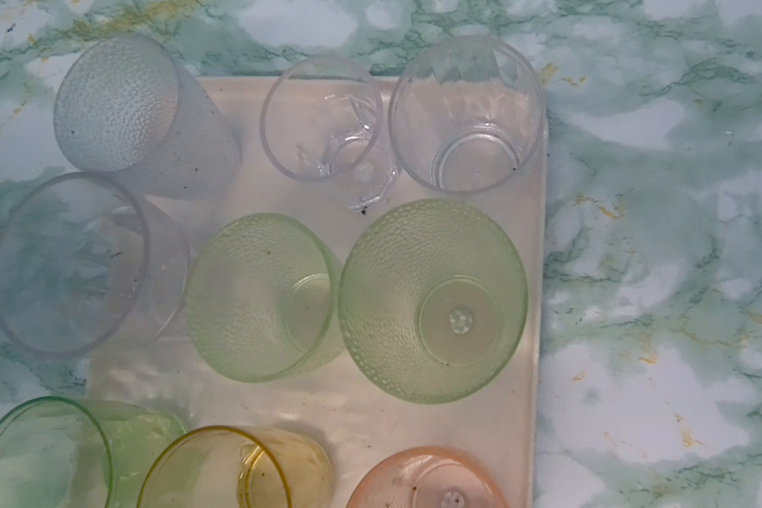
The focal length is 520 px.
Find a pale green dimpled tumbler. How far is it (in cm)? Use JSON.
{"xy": [263, 282], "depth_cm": 24.4}
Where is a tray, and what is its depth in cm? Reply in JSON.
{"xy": [325, 403], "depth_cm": 30.9}
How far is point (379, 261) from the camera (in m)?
0.215
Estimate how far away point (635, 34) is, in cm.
32.3
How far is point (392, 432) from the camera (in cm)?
30.0
